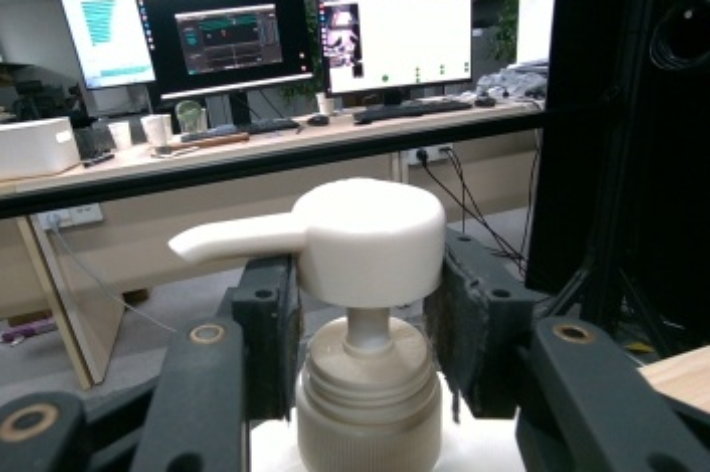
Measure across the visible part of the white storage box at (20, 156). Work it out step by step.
True size ≈ 15.1 cm
Edge pixels: (16, 122), (23, 176)
Size in the image = √((23 - 16)² + (176 - 122)²) = 54 px
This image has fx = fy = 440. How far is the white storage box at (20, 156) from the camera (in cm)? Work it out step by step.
Distance = focal length · true size / size in the image = 440 · 15.1 / 54 = 123.0 cm
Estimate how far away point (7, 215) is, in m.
0.799
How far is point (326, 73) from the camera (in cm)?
172.3
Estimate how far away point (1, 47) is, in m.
4.651
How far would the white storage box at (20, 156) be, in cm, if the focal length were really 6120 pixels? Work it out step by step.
Distance = focal length · true size / size in the image = 6120 · 15.1 / 54 = 1711.3 cm
